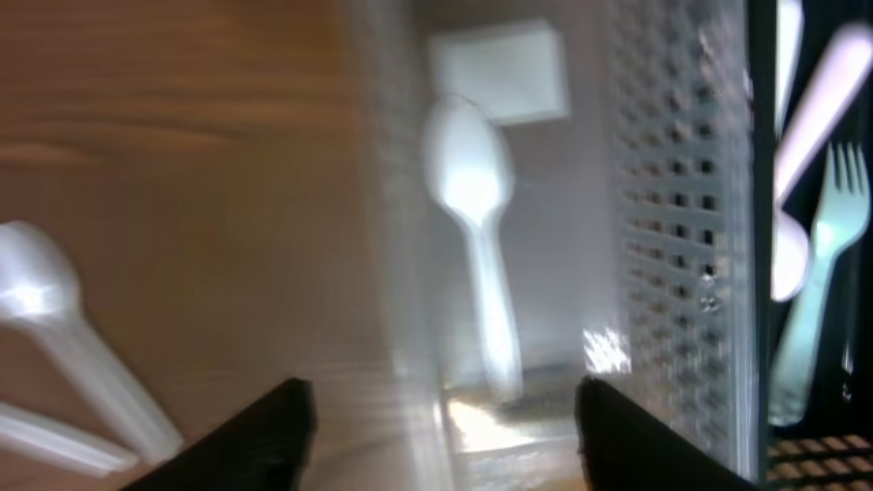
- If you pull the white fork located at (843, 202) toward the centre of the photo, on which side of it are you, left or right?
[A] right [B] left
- [B]
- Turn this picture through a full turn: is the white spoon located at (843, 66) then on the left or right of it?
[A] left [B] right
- [B]
